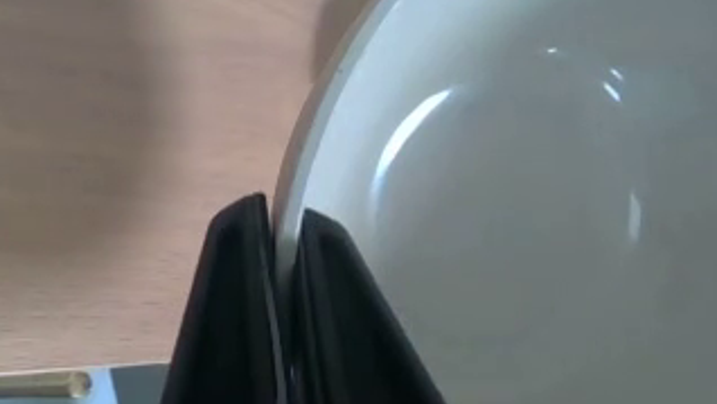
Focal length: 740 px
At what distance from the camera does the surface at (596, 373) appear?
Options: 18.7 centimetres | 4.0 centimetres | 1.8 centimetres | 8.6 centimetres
18.7 centimetres
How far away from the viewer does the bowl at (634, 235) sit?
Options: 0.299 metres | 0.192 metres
0.192 metres
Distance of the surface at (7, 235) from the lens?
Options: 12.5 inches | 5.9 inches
5.9 inches
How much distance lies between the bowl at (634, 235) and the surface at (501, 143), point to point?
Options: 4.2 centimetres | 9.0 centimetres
4.2 centimetres
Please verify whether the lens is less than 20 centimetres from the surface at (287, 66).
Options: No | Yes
No
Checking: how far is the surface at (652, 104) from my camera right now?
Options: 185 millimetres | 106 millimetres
185 millimetres
